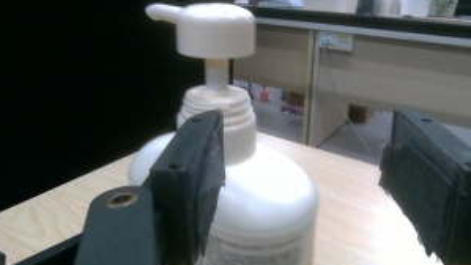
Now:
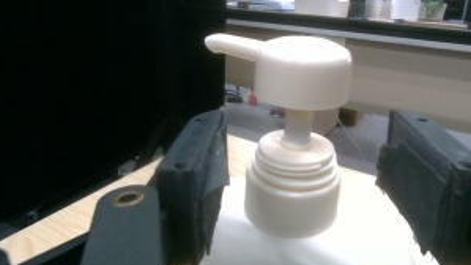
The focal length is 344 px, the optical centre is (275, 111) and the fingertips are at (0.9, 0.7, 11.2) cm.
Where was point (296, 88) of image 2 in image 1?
[207, 40]
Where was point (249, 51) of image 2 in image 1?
[174, 14]
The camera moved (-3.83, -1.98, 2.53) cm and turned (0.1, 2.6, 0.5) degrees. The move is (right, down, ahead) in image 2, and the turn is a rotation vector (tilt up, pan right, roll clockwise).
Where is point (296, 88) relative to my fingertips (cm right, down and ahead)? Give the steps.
Same point in image 1: (207, 40)
Lens distortion: small
With the camera's turn undone = (207, 40) rotated by (-0.1, -2.6, -0.5) degrees = (190, 41)
Disparity in x = 190 - 296 = -106 px
Pixels from centre = 190 - 275 = -85 px
Depth = (focal length · move right - pixels from centre · move ahead) / disparity = (344 · (-3.83) - (-85) · 2.53) / (-106) = (-1317.52 - (-215.05)) / (-106) = -1102.47 / (-106) = 10.4 cm
Right of the camera = (x - centre x) · depth / focal length = (296 - 275) · 10.4 / 344 = 0.6 cm
Down from the camera = (y - centre y) · depth / focal length = (88 - 111) · 10.4 / 344 = -0.7 cm
Offset = (right, down, depth) - fingertips = (0.6, -0.7, 10.4) - (0.9, 0.7, 11.2) = (-0.3, -1.4, -0.8) cm
Between the fingers? maybe
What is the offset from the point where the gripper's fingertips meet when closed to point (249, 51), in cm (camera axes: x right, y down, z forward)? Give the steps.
Same point in image 1: (174, 14)
Lens distortion: small
With the camera's turn undone = (174, 14) rotated by (-0.1, -2.6, -0.5) degrees = (156, 14)
Disparity in x = 156 - 249 = -93 px
Pixels from centre = 156 - 275 = -119 px
Depth = (focal length · move right - pixels from centre · move ahead) / disparity = (344 · (-3.83) - (-119) · 2.53) / (-93) = (-1317.52 - (-301.07)) / (-93) = -1016.45 / (-93) = 10.9 cm
Right of the camera = (x - centre x) · depth / focal length = (249 - 275) · 10.9 / 344 = -0.8 cm
Down from the camera = (y - centre y) · depth / focal length = (51 - 111) · 10.9 / 344 = -1.9 cm
Offset = (right, down, depth) - fingertips = (-0.8, -1.9, 10.9) - (0.9, 0.7, 11.2) = (-1.7, -2.6, -0.3) cm
Between the fingers? no
